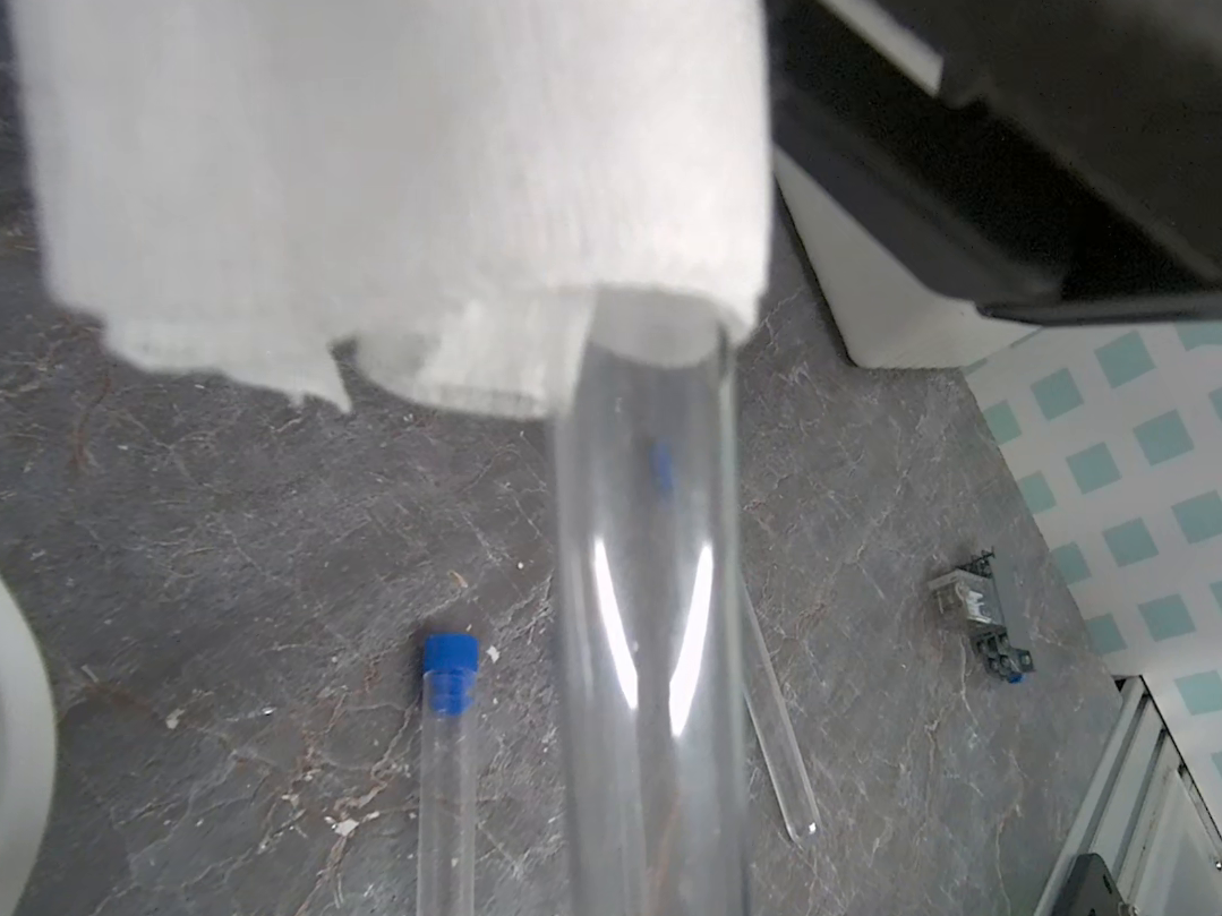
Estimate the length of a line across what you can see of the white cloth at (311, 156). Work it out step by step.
True size ≈ 5.3 cm
Endpoints: (31, 156), (768, 156)
Size in pixels = 768 - 31 = 737 px
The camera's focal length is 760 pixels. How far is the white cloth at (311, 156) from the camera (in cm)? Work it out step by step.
Distance = focal length · true size / size in pixels = 760 · 5.3 / 737 = 5.5 cm
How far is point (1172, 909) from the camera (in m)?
0.495
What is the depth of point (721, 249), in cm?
5.6
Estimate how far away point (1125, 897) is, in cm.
46.0
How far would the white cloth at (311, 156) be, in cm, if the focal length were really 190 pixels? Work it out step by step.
Distance = focal length · true size / size in pixels = 190 · 5.3 / 737 = 1.4 cm
